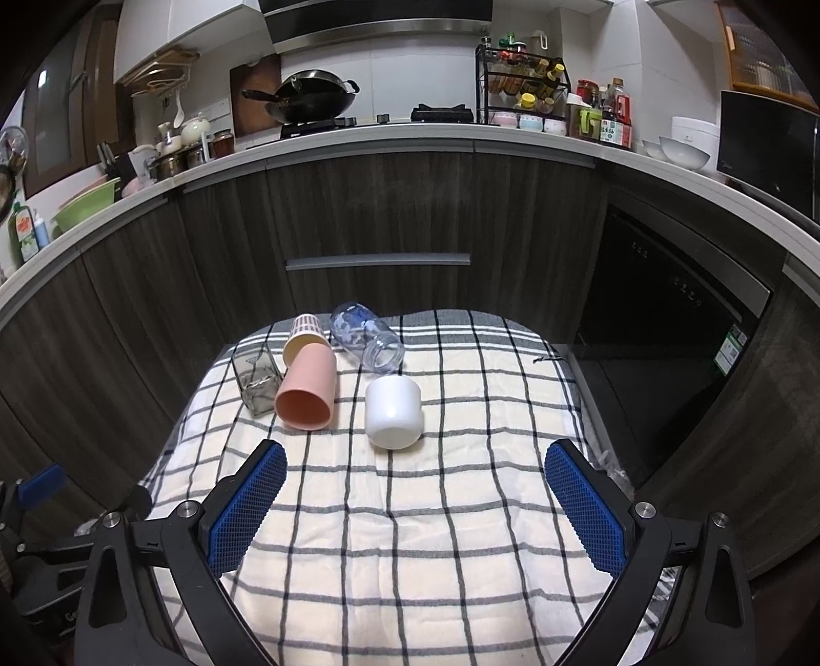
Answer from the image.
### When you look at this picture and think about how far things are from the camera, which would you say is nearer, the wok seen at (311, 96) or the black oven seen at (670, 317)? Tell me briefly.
The black oven is the nearer one.

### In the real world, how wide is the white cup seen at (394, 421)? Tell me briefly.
It's about 63 millimetres across.

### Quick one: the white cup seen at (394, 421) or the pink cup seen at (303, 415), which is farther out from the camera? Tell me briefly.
The more distant is the pink cup.

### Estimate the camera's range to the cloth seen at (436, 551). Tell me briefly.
I'd say 263 millimetres.

